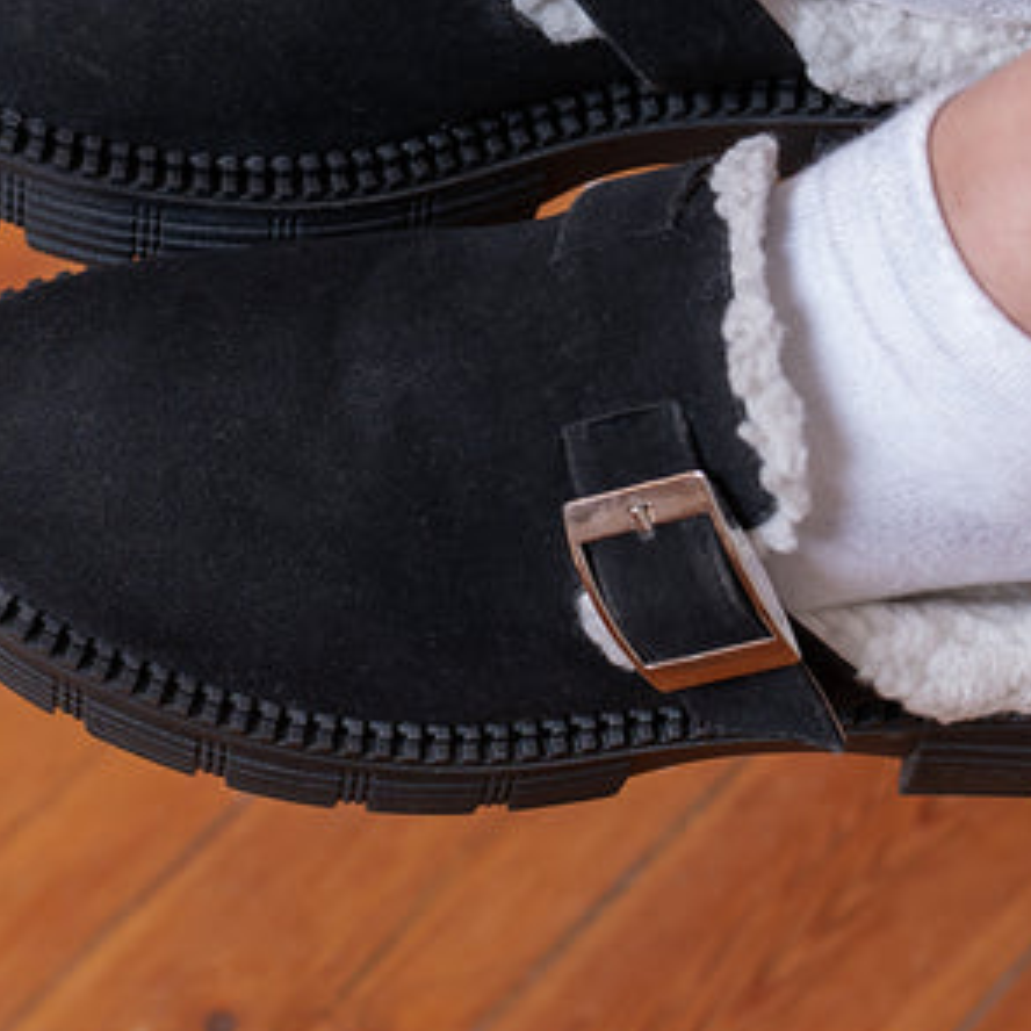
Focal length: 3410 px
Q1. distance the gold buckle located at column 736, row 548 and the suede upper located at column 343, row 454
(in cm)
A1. approximately 8.1cm

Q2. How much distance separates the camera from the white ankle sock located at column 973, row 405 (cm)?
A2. approximately 60.0cm

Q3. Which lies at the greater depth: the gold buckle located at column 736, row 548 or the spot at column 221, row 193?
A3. the spot at column 221, row 193

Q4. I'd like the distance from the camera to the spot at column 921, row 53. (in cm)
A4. approximately 69.9cm

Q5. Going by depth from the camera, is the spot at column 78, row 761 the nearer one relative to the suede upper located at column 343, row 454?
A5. no

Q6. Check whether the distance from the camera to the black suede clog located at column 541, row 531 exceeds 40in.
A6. no

